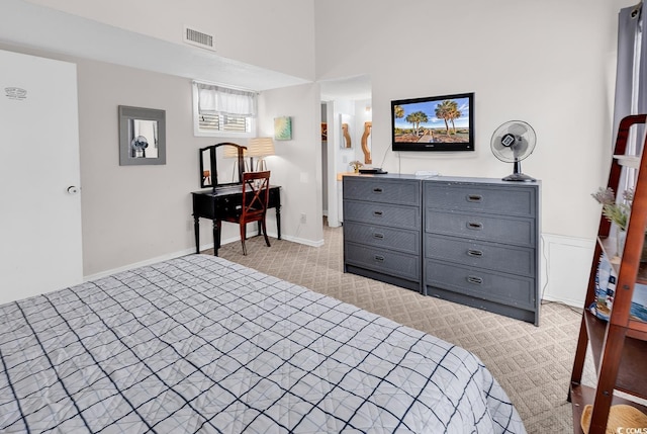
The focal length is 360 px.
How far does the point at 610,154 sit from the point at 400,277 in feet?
6.50

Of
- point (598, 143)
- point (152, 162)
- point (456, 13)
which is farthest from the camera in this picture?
point (152, 162)

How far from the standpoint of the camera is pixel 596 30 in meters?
2.82

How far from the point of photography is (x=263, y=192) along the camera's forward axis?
496 cm

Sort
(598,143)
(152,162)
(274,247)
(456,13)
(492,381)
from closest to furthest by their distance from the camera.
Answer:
(492,381) < (598,143) < (456,13) < (152,162) < (274,247)

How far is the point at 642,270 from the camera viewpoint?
51.7 inches

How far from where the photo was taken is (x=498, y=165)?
3389mm

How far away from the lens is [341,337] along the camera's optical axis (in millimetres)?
1356

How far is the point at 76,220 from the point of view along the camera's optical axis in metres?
3.36

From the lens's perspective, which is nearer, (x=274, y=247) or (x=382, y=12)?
(x=382, y=12)

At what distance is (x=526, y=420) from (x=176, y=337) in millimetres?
1724

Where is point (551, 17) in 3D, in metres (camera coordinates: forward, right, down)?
(3.00, 1.90, -1.66)

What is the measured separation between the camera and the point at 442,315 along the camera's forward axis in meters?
2.98

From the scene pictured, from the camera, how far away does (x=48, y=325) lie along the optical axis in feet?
4.81

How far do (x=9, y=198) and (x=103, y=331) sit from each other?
2.36 metres

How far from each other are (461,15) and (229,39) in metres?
2.31

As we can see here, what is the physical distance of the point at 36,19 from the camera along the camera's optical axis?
2713 mm

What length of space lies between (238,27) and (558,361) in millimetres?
4071

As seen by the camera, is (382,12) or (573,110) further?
(382,12)

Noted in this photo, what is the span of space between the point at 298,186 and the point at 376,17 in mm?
2366

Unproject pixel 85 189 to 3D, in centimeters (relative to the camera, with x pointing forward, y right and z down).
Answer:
(374, -247, -28)

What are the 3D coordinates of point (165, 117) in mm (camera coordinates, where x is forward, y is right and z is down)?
(4371, -1922, -1204)
